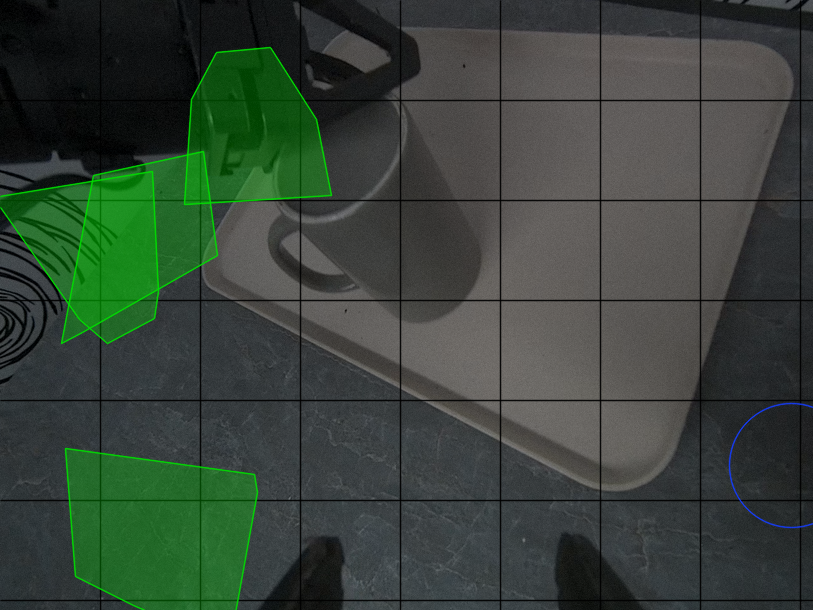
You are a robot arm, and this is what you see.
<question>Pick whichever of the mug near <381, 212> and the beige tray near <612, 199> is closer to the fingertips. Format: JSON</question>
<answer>{"answer": "mug"}</answer>
